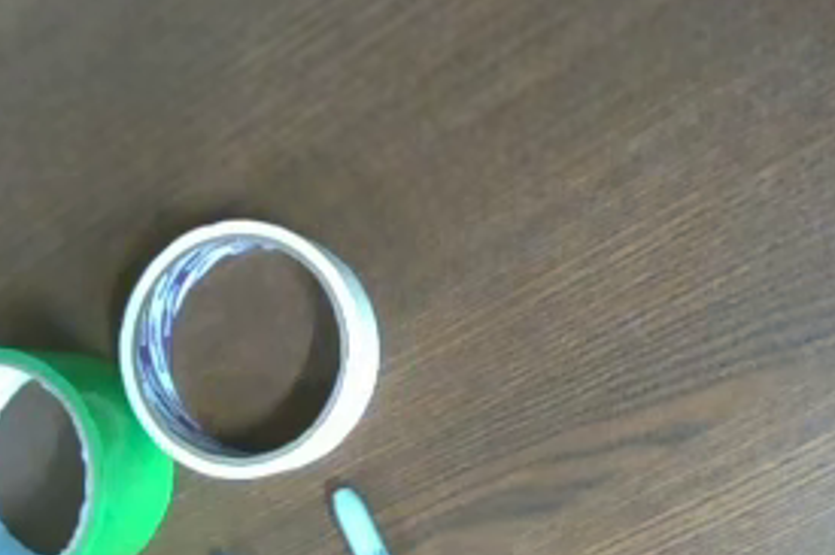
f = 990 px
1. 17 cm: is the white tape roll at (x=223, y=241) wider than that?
No.
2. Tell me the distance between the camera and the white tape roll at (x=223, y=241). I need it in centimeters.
Roughly 35.4 cm.
